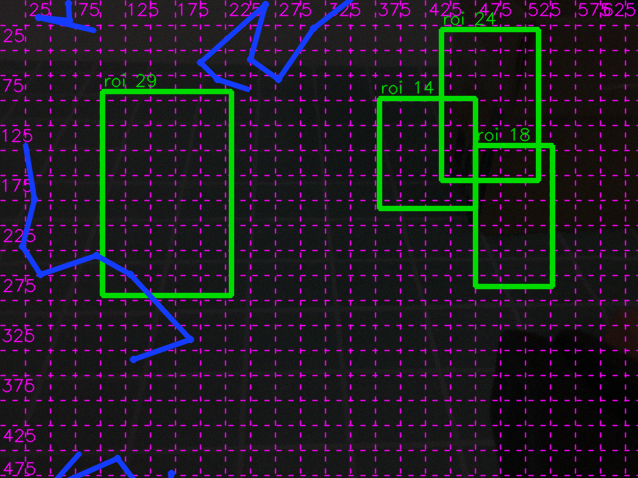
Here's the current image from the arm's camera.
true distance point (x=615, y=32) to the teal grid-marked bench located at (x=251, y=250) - 225 millimeters
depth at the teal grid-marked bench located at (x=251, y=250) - 369 millimeters
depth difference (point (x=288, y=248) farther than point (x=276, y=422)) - 92 millimeters
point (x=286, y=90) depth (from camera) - 530 millimeters
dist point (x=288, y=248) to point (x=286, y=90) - 212 millimeters
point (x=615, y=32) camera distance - 296 millimeters
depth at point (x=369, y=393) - 292 millimeters
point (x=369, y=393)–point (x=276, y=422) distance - 47 millimeters
